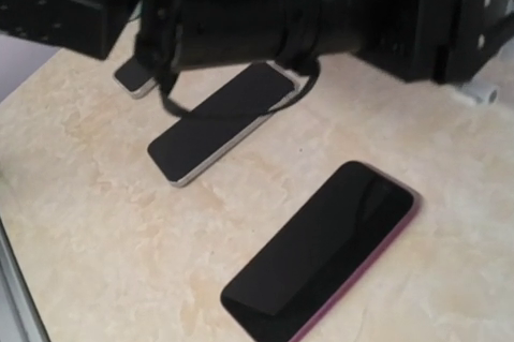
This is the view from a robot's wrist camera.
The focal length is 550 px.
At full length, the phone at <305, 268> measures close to 15 cm.
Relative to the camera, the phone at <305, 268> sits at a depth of 37 cm.
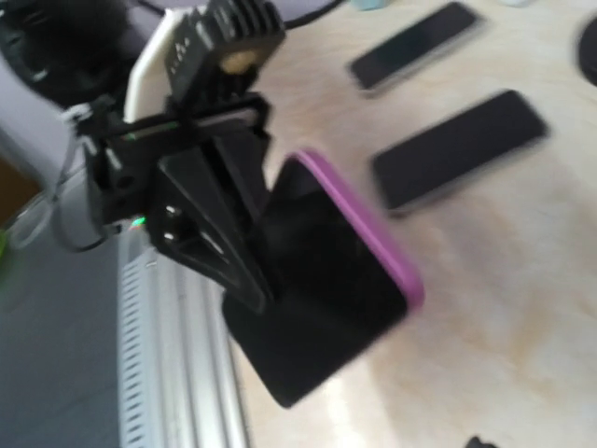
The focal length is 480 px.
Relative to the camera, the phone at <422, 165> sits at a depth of 39 cm.
